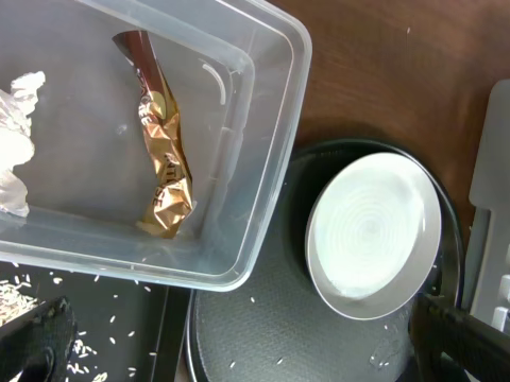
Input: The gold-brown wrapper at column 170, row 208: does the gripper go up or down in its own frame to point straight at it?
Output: Move down.
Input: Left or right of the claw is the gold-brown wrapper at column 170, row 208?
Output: Left, I think.
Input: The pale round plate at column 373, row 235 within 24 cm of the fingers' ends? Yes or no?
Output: no
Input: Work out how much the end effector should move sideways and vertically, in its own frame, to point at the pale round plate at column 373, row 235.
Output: Go 0.149 m right and 0.148 m down.
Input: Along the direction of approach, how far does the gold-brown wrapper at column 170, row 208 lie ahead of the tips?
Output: 0.172 m.
